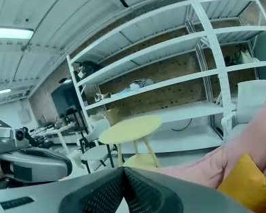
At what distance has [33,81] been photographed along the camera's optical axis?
3088 millimetres

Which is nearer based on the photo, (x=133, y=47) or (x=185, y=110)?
(x=185, y=110)

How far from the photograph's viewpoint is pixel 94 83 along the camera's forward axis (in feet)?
6.40

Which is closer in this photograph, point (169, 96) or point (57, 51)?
point (169, 96)

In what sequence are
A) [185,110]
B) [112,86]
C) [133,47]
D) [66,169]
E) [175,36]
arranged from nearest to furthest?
[66,169] → [185,110] → [175,36] → [133,47] → [112,86]

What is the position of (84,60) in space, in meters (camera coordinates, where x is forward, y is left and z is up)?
(1.700, 0.871, 0.855)

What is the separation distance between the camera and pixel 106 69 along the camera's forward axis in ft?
4.44

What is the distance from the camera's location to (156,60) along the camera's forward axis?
5.533 ft

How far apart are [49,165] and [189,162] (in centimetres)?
149.5

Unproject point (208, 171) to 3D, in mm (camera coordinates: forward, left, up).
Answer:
(320, -314, -255)

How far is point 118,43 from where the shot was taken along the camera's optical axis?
5.077 ft

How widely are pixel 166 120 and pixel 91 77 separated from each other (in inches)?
47.81

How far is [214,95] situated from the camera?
148.0 cm

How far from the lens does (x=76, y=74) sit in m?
1.64

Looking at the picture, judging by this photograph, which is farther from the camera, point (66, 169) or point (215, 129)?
point (215, 129)

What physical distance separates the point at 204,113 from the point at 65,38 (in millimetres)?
3290

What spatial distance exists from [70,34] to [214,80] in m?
3.23

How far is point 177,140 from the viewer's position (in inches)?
56.60

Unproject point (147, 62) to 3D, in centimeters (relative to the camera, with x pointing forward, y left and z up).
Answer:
(173.9, -26.3, 76.0)

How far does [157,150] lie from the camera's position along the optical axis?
53.28 inches

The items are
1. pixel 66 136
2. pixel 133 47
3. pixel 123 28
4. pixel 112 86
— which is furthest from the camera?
pixel 66 136

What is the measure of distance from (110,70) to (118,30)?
0.54 metres

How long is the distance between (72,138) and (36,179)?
12.167 feet
